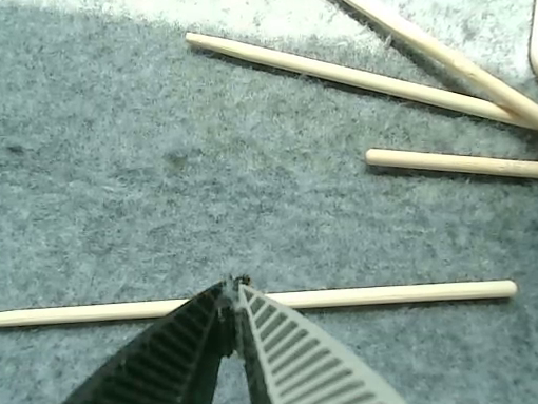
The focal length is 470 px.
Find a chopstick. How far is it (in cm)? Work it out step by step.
Position in the image: (445, 99)
Endpoints: (186, 37), (522, 118)
Size in pixels = √((522 - 186)² + (118 - 37)²) = 346 px
True size ≈ 12.5 cm
Distance = focal length × true size / size in pixels = 470 × 12.5 / 346 = 17.0 cm
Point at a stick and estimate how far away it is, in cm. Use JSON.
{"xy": [334, 297], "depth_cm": 16.2}
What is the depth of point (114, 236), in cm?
17.4
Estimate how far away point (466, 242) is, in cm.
16.4
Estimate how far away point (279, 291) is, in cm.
16.6
